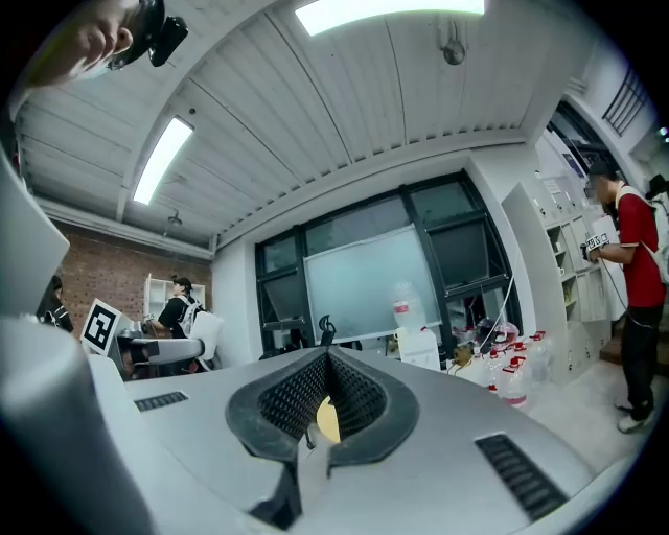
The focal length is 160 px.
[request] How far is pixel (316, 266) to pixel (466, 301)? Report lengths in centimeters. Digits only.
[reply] 213.6
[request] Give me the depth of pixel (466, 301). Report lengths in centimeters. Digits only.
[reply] 172.6
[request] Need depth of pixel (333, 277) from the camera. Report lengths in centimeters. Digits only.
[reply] 210.1
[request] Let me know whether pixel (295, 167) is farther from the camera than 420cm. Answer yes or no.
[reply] no
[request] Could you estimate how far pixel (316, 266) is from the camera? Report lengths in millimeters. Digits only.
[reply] 2227
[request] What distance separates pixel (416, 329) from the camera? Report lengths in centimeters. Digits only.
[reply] 114.6
